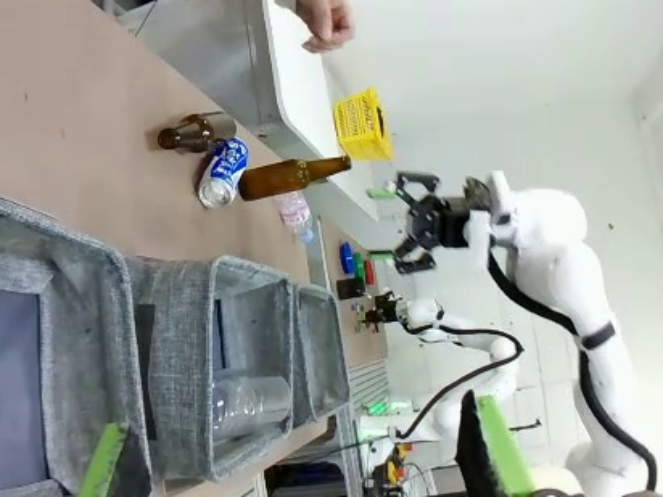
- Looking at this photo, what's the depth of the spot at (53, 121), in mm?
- 506 millimeters
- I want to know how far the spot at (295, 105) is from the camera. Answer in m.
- 1.461 meters
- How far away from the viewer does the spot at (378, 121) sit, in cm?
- 243.0 centimeters
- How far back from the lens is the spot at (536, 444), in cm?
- 331.8 centimeters
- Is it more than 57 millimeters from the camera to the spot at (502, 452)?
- yes
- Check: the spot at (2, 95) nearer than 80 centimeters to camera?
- yes
